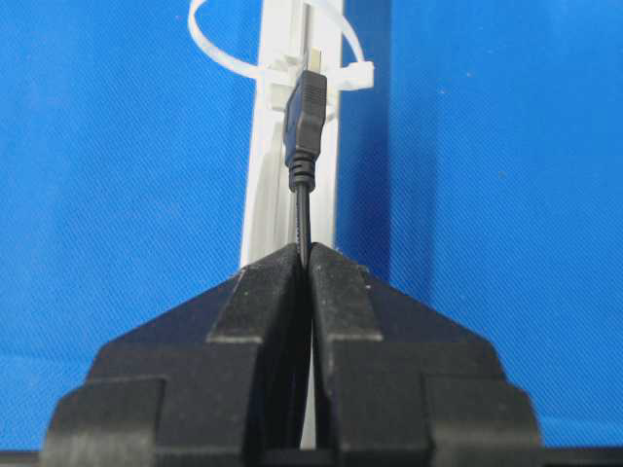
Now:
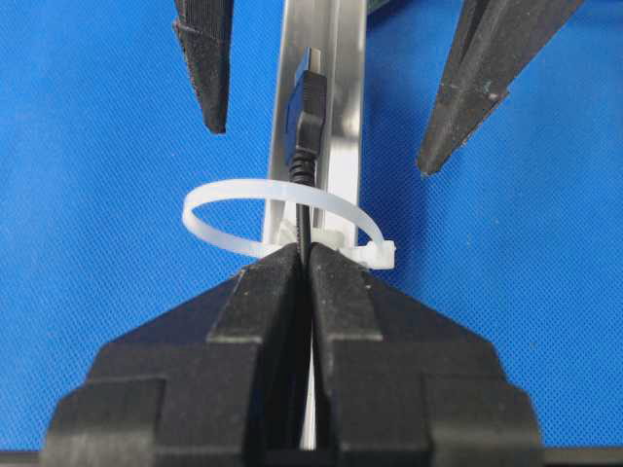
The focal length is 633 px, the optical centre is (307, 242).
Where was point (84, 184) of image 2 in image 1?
[96, 45]
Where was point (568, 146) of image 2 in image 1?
[532, 13]
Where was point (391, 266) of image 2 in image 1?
[369, 84]
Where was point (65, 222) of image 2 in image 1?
[81, 76]
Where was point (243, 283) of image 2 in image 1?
on the gripper
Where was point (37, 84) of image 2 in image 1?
out of view
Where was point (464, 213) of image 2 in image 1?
[438, 69]
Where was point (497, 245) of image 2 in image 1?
[467, 96]
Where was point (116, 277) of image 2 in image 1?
[128, 122]
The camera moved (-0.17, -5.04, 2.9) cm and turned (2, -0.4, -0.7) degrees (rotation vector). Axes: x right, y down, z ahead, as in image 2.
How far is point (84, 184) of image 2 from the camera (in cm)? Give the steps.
In image 1: (96, 45)
Lens distortion: small
With the camera's turn undone = (96, 45) rotated by (-2, 0.4, 0.7) degrees = (105, 67)
Parallax in y = 67 - 184 = -117 px
Pixels from centre = 67 - 242 = -175 px
Depth = (focal length × move down - pixels from centre × move ahead) / parallax = (633 × (-5.04) - (-175) × 2.9) / (-117) = (-3190.32 - (-507.5)) / (-117) = -2682.82 / (-117) = 22.9 cm
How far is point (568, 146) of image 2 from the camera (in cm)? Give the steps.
In image 1: (532, 13)
Lens distortion: small
With the camera's turn undone = (532, 13) rotated by (-2, 0.4, 0.7) degrees = (537, 40)
Parallax in y = 40 - 146 = -106 px
Pixels from centre = 40 - 242 = -202 px
Depth = (focal length × move down - pixels from centre × move ahead) / parallax = (633 × (-5.04) - (-202) × 2.9) / (-106) = (-3190.32 - (-585.8)) / (-106) = -2604.52 / (-106) = 24.6 cm
